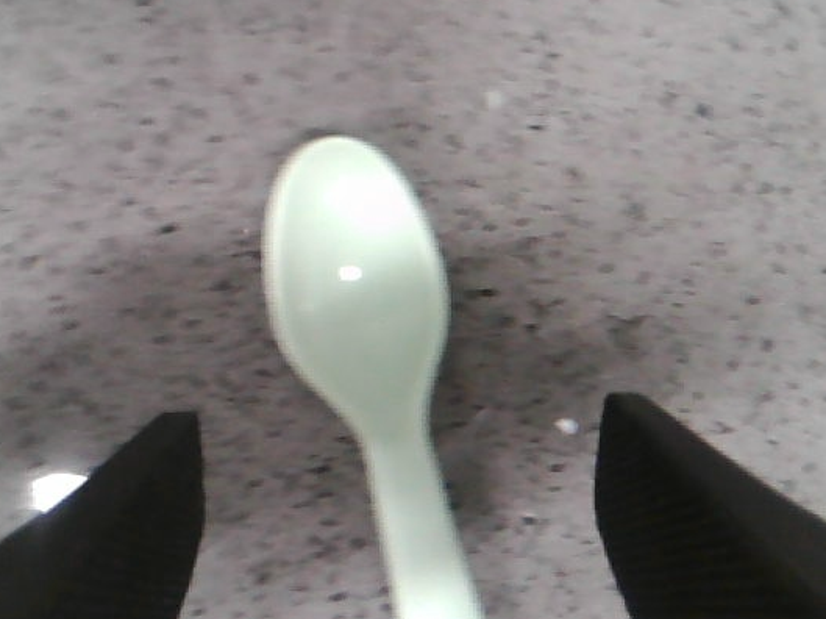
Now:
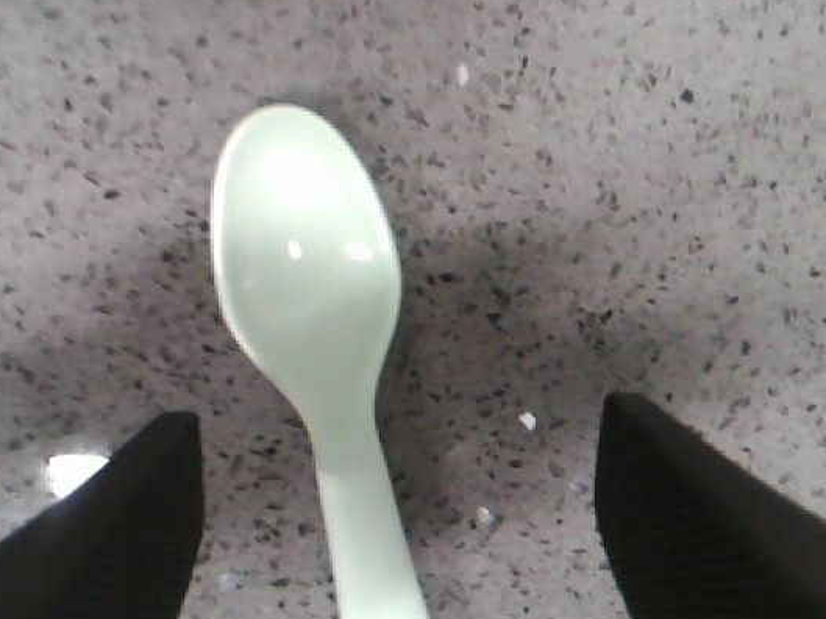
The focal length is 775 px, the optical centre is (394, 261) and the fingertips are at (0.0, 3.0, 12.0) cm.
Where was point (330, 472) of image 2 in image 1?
[385, 487]
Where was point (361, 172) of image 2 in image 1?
[412, 199]
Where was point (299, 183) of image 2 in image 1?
[351, 211]
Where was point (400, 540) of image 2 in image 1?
[453, 548]
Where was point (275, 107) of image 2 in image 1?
[328, 138]
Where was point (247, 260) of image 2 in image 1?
[303, 287]
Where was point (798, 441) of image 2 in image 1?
[820, 431]
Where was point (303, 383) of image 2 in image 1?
[357, 403]
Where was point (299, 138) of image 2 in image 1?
[352, 167]
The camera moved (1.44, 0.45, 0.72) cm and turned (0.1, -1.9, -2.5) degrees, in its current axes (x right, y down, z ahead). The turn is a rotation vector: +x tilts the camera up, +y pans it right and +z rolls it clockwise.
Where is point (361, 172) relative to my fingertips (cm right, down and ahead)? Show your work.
In image 1: (412, 199)
Lens distortion: small
Without the rotation = (412, 199) rotated by (-0.1, 1.9, 2.5) degrees = (440, 202)
Shift in x = 440 − 361 = 79 px
Pixels from centre = 440 − 394 = 46 px
Depth = (focal length × move right − pixels from centre × move ahead) ÷ shift = (775 × 1.44 − 46 × 0.72) ÷ 79 = (1116 − 33.12) ÷ 79 = 1082.88 ÷ 79 = 13.7 cm
Right of the camera = (x − centre x) × depth ÷ focal length = (361 − 394) × 13.7 ÷ 775 = -0.6 cm
Down from the camera = (y − centre y) × depth ÷ focal length = (172 − 261) × 13.7 ÷ 775 = -1.6 cm
From the fingertips = (right, down, depth) − fingertips = (-0.6, -1.6, 13.7) − (0.0, 3.0, 12.0) = (-0.6, -4.6, 1.7) cm
Between the fingers? no
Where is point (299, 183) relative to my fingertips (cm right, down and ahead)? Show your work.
In image 1: (351, 211)
Lens distortion: small
Without the rotation = (351, 211) rotated by (-0.1, 1.9, 2.5) degrees = (379, 211)
Shift in x = 379 − 299 = 80 px
Pixels from centre = 379 − 394 = -15 px
Depth = (focal length × move right − pixels from centre × move ahead) ÷ shift = (775 × 1.44 − (-15) × 0.72) ÷ 80 = (1116 − (-10.8)) ÷ 80 = 1126.8 ÷ 80 = 14.1 cm
Right of the camera = (x − centre x) × depth ÷ focal length = (299 − 394) × 14.1 ÷ 775 = -1.7 cm
Down from the camera = (y − centre y) × depth ÷ focal length = (183 − 261) × 14.1 ÷ 775 = -1.4 cm
From the fingertips = (right, down, depth) − fingertips = (-1.7, -1.4, 14.1) − (0.0, 3.0, 12.0) = (-1.7, -4.4, 2.1) cm
Between the fingers? no
